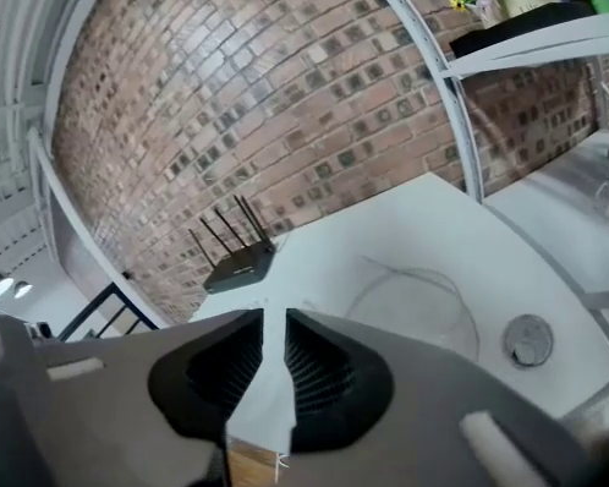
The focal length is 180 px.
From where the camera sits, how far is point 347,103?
0.427 meters

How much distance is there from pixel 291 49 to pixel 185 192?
662 mm

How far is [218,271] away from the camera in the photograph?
615 millimetres

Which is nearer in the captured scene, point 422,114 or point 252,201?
point 422,114

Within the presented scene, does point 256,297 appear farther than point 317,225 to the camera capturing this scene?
No

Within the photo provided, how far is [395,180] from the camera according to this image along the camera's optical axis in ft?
1.756

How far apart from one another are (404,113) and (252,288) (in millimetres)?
655

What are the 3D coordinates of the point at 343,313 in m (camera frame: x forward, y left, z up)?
(0.308, -0.066, -0.119)

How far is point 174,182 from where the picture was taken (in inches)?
25.25

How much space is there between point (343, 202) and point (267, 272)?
0.330 meters

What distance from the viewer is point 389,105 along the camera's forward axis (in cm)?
41.5

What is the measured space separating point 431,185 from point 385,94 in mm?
275

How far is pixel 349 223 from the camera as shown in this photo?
52.5 centimetres

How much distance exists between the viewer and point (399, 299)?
27.6cm

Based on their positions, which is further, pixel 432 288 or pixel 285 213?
pixel 285 213

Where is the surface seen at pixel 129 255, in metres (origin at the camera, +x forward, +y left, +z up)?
(1.057, 1.334, -0.130)

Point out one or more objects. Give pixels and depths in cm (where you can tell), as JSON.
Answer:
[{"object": "small round disc", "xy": [528, 340]}, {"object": "black router", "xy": [239, 268], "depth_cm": 54.2}]

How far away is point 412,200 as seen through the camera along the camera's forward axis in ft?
1.465
